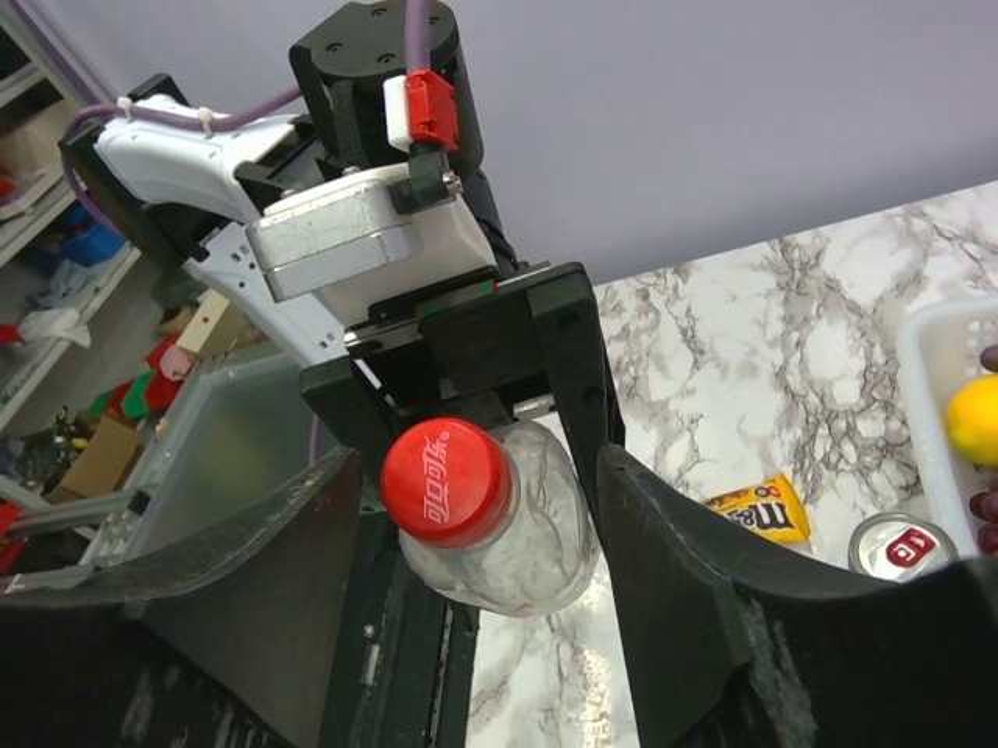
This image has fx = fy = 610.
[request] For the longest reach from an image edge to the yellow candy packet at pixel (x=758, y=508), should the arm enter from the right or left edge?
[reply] left
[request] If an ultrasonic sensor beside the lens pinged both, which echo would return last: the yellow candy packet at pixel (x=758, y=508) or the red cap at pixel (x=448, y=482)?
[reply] the yellow candy packet
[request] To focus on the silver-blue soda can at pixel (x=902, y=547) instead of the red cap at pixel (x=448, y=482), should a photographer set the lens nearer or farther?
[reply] farther
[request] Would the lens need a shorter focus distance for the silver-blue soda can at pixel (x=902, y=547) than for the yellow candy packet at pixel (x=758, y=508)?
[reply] yes
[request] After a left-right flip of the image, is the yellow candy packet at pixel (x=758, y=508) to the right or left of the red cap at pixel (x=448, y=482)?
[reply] left
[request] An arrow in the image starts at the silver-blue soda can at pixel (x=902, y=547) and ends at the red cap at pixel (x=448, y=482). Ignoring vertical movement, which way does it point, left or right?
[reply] left
